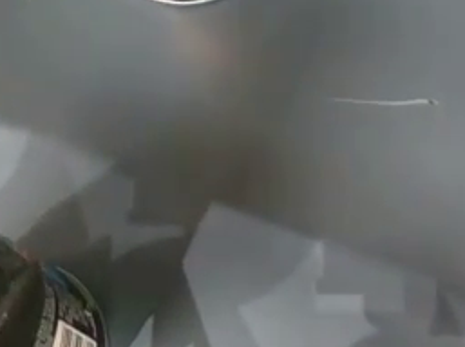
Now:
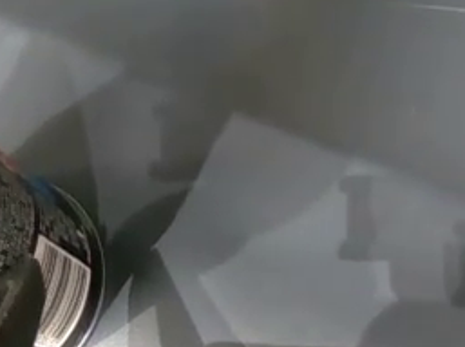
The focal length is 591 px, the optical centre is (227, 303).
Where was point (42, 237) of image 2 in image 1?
[61, 321]
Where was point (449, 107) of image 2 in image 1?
[393, 190]
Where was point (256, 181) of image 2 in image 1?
[234, 258]
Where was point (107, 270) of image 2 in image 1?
[111, 338]
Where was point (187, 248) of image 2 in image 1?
[178, 319]
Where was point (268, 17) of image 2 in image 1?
[237, 117]
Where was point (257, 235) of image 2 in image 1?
[239, 305]
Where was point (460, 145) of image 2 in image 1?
[404, 221]
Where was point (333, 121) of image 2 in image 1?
[298, 205]
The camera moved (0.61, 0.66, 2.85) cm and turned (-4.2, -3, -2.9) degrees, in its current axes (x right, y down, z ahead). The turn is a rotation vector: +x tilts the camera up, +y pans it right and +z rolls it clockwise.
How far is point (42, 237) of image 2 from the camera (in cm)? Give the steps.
In image 1: (61, 321)
Lens distortion: small
Without the rotation = (61, 321) rotated by (4.2, 3, 2.9) degrees = (94, 270)
Parallax in x = 94 − 42 = 52 px
Pixels from centre = 94 − 227 = -133 px
Depth = (focal length × move right − pixels from centre × move ahead) / parallax = (591 × 0.61 − (-133) × 2.85) / 52 = (360.51 − (-379.05)) / 52 = 739.56 / 52 = 14.2 cm
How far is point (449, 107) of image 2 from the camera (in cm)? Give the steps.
In image 1: (393, 190)
Lens distortion: small
Without the rotation = (393, 190) rotated by (4.2, 3, 2.9) degrees = (437, 152)
Parallax in y = 152 − 107 = 45 px
Pixels from centre = 152 − 303 = -151 px
Depth = (focal length × move down − pixels from centre × move ahead) / parallax = (591 × 0.66 − (-151) × 2.85) / 45 = (390.06 − (-430.35)) / 45 = 820.41 / 45 = 18.2 cm
